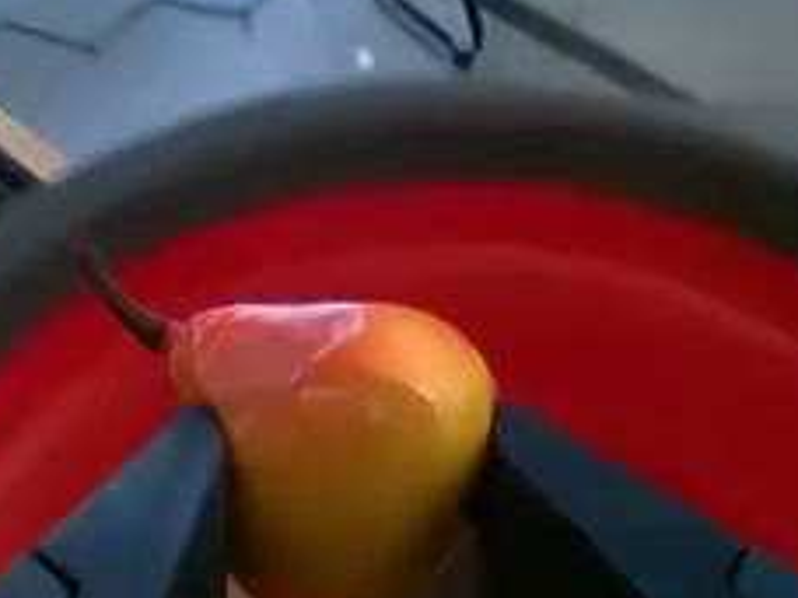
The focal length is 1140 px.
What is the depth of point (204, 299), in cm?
18.5
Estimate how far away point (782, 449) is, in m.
0.189
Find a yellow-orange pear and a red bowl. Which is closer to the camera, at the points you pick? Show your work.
Yellow-orange pear: pixel (334, 456), depth ~ 10.0 cm
Red bowl: pixel (796, 428), depth ~ 18.8 cm
Compare the depths: 10.0 < 18.8
Answer: yellow-orange pear
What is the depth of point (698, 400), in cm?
19.5
